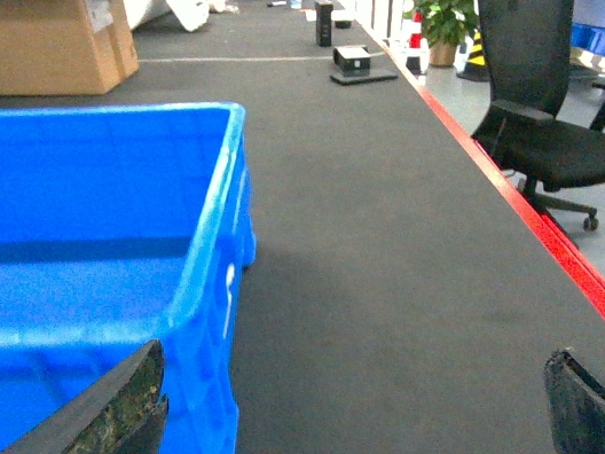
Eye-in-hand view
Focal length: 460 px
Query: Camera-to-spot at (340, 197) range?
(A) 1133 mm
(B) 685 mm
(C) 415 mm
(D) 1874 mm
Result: (B) 685 mm
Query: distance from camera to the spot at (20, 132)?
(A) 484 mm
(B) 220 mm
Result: (A) 484 mm
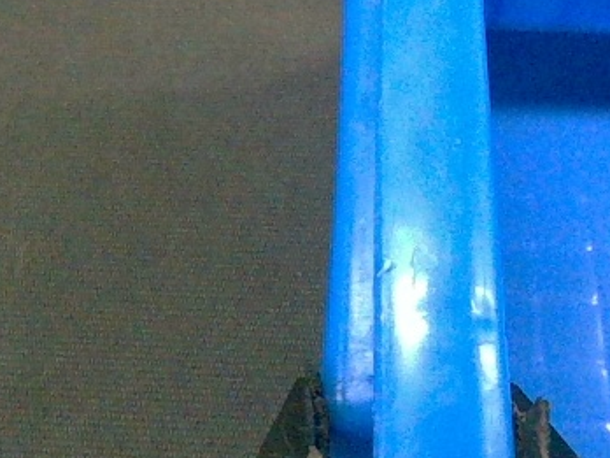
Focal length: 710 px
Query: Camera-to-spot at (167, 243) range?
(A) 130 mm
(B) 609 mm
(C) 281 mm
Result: (C) 281 mm
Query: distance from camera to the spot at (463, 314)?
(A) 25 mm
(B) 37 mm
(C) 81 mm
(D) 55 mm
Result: (C) 81 mm
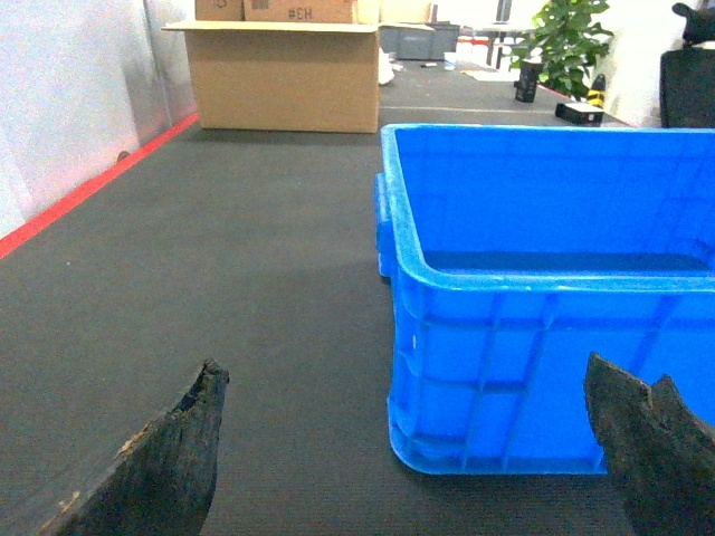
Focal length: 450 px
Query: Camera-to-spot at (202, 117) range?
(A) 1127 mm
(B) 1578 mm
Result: (A) 1127 mm
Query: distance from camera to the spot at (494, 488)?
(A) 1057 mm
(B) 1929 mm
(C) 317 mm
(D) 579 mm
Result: (C) 317 mm
